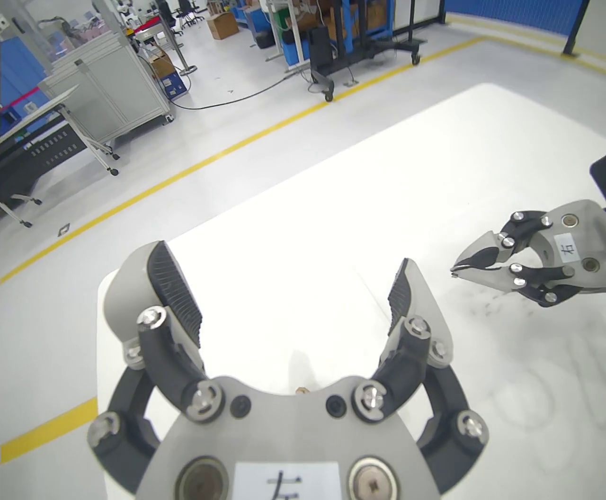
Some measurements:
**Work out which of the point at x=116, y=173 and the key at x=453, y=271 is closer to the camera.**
The key at x=453, y=271, by the look of it.

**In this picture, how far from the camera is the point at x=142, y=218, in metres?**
The camera is 1.751 m from the point at x=142, y=218.

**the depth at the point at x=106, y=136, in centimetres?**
Roughly 255.8 cm.

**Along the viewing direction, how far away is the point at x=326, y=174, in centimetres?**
About 45.4 cm.

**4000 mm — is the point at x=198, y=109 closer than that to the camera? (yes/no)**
Yes

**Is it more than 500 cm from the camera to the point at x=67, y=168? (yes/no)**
No

